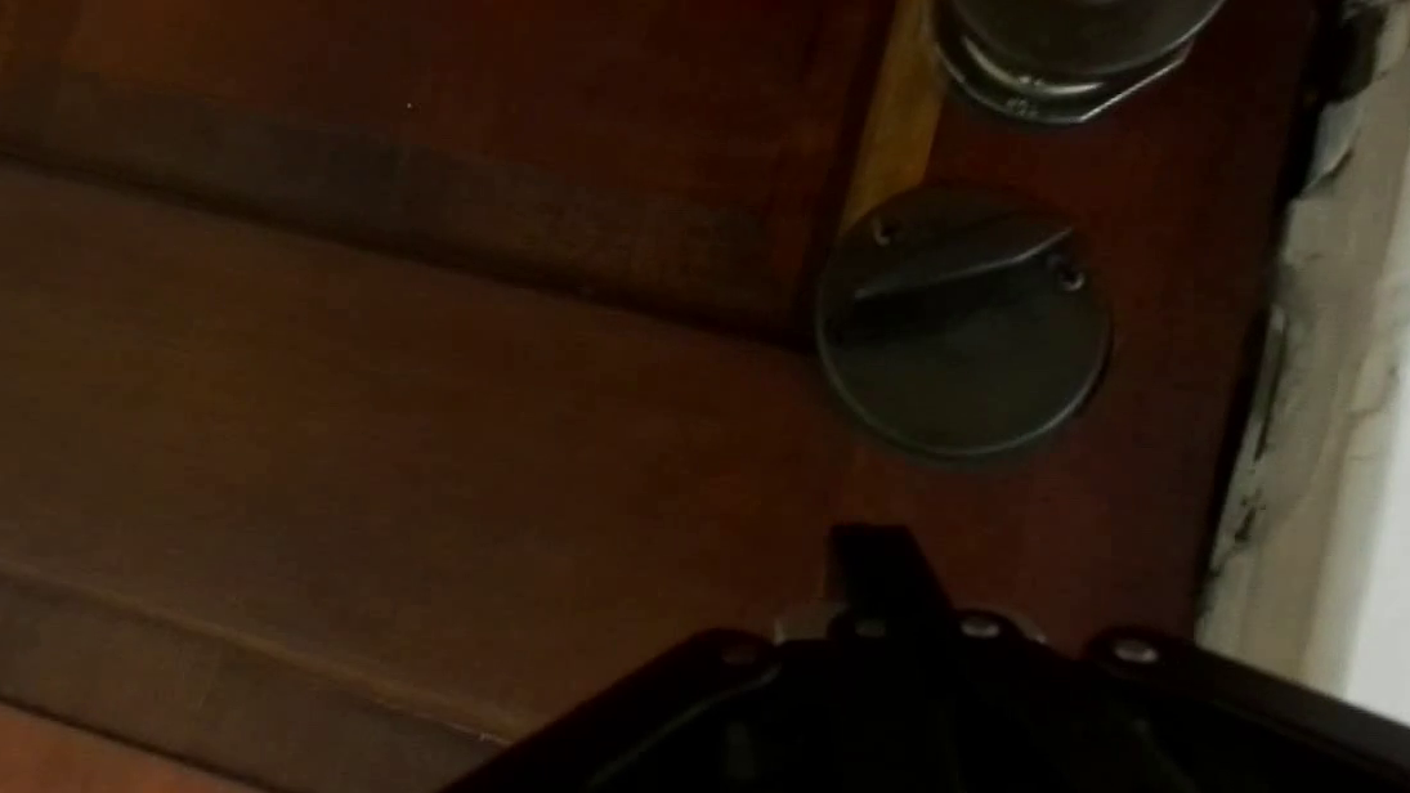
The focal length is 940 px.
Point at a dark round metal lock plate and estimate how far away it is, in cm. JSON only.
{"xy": [959, 319], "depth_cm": 19.9}
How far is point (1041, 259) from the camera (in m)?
0.200
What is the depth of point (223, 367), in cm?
23.2
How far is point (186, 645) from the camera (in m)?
0.232
